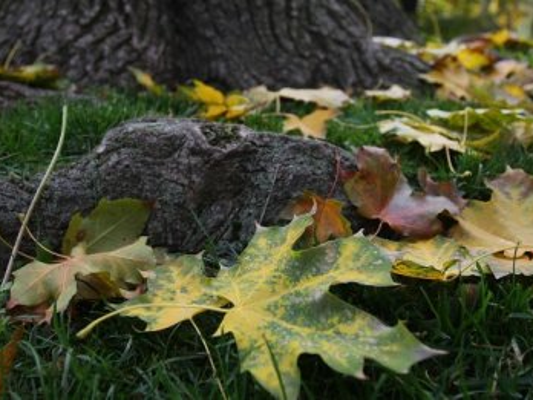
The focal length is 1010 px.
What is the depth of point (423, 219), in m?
0.65
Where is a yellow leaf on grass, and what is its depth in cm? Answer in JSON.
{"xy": [428, 258], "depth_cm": 60.0}
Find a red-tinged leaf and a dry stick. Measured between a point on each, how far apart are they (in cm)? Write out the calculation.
Red-tinged leaf: at (395, 196), depth: about 66.5 cm
Dry stick: at (37, 196), depth: about 65.6 cm
Offset across the image: about 23.5 cm
Depth offset = 66.5 - 65.6 = 0.9 cm
Distance = sqrt(offset across the image^2 + depth offset^2) = sqrt(23.5^2 + 0.9^2) = 23.5 cm
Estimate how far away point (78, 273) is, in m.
0.60
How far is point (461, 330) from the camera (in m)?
0.55
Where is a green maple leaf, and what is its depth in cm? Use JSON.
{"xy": [288, 307], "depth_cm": 52.8}
